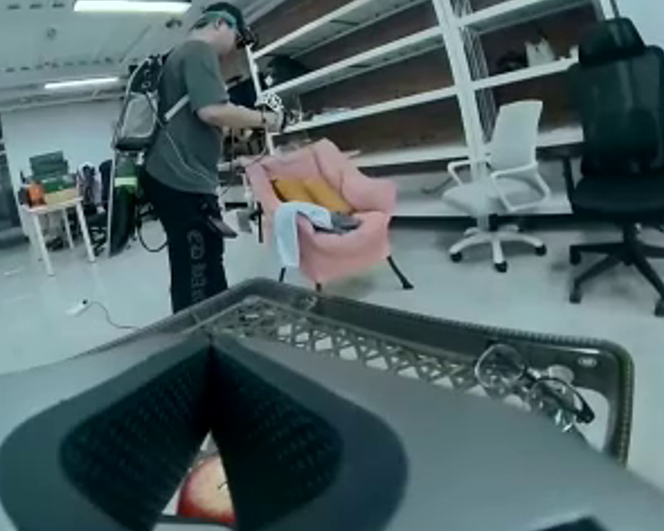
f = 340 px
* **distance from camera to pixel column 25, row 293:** 79.4 in
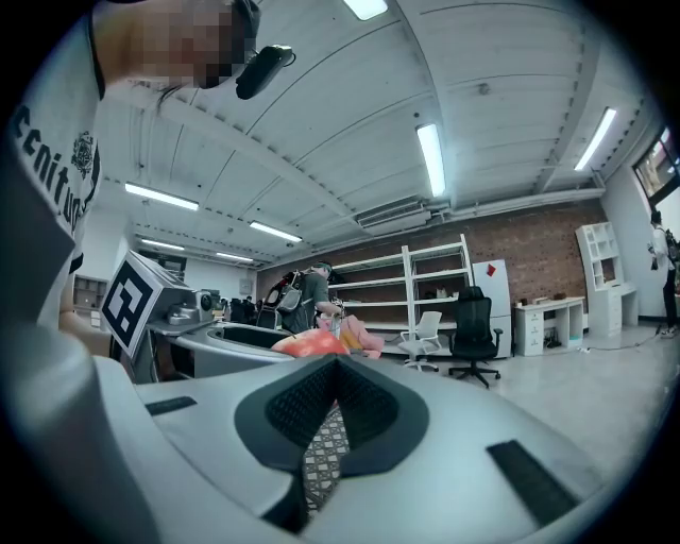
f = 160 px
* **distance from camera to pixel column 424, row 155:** 47.2 in
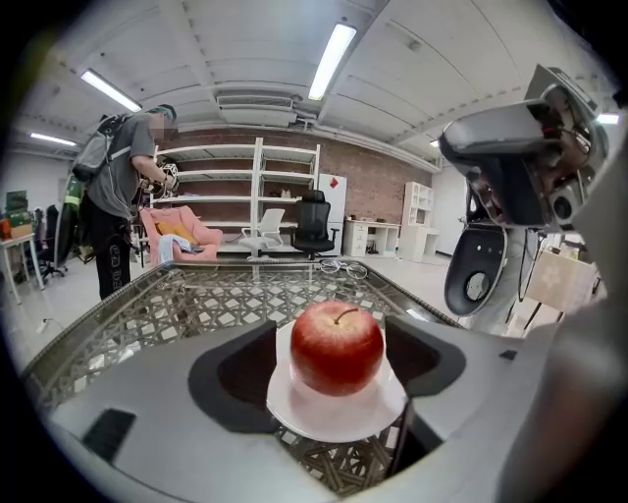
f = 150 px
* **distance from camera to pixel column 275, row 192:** 82.8 in
